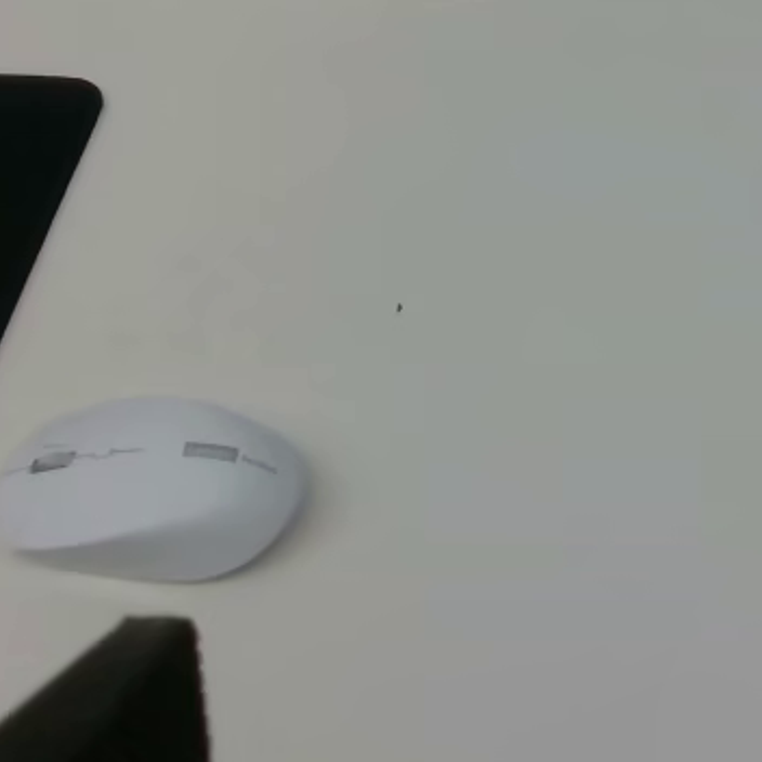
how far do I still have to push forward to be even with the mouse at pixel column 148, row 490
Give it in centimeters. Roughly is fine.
24 cm more.
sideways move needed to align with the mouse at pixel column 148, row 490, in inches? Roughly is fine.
From here, 5 in to the left.
